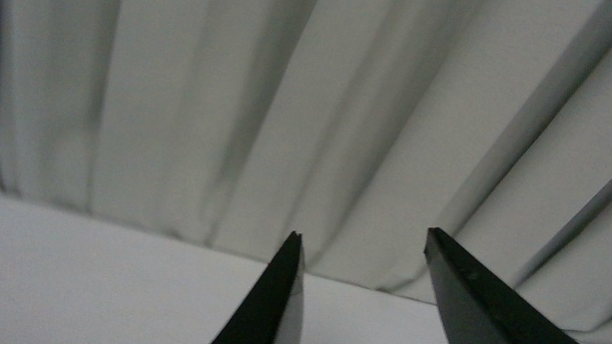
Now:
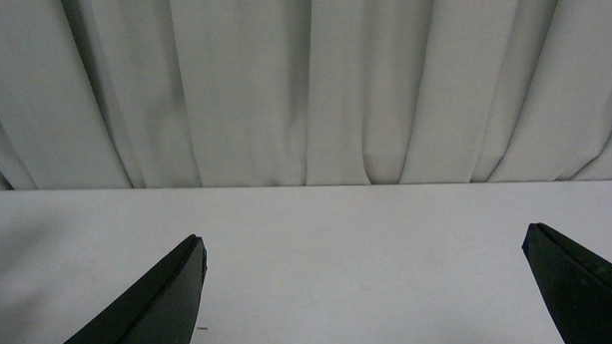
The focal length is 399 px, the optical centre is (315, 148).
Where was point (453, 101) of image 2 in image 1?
[387, 223]
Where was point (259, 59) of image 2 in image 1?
[201, 116]
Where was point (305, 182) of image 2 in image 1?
[208, 242]
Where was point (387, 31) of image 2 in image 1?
[348, 137]
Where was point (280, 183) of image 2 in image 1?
[180, 235]
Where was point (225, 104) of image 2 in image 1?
[146, 145]
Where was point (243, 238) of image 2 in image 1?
[115, 299]
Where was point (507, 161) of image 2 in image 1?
[415, 282]
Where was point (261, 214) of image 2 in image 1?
[146, 270]
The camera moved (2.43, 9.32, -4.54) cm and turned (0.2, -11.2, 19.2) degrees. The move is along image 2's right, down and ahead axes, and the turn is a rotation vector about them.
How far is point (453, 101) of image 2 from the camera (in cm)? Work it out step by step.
Same point in image 1: (387, 223)
Lens distortion: small
With the camera's turn undone = (387, 223) rotated by (-0.2, 11.2, -19.2) degrees = (493, 186)
Shift in y = 186 - 101 = 85 px
Pixels from centre = 186 - 148 = 38 px
Depth = (focal length * move down - pixels from centre * move ahead) / shift = (399 * 9.32 - 38 * (-4.54)) / 85 = (3718.68 - (-172.52)) / 85 = 3891.2 / 85 = 45.8 cm
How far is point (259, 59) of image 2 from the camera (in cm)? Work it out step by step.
Same point in image 1: (201, 116)
Lens distortion: small
With the camera's turn undone = (201, 116) rotated by (-0.2, 11.2, -19.2) degrees = (277, 144)
Shift in y = 144 - 59 = 85 px
Pixels from centre = 144 - 148 = -4 px
Depth = (focal length * move down - pixels from centre * move ahead) / shift = (399 * 9.32 - (-4) * (-4.54)) / 85 = (3718.68 - 18.16) / 85 = 3700.52 / 85 = 43.5 cm
